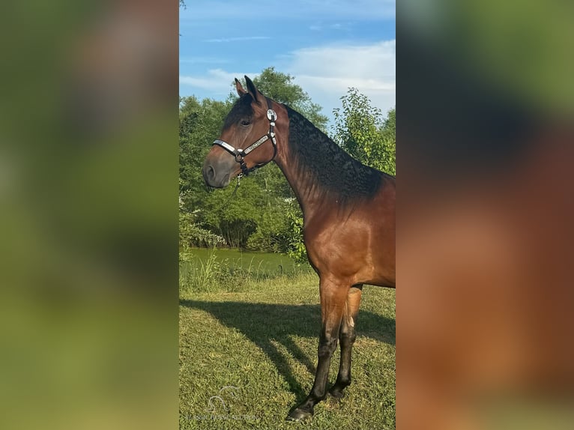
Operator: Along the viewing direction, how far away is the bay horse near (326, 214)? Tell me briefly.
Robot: 3.75 m.
